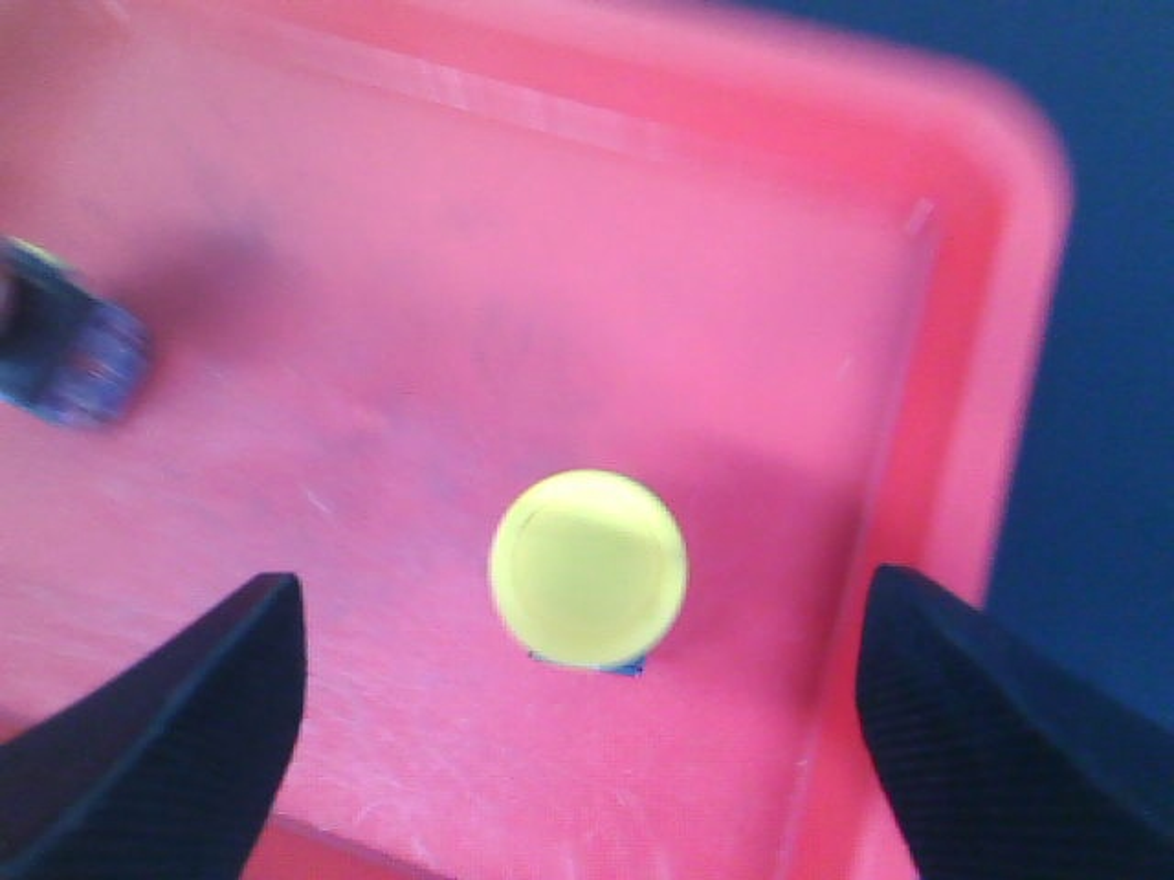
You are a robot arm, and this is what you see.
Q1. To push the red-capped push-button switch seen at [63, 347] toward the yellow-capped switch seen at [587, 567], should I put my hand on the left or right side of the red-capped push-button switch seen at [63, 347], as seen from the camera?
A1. Left.

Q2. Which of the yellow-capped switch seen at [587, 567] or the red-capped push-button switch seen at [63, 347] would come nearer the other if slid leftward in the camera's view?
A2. The yellow-capped switch.

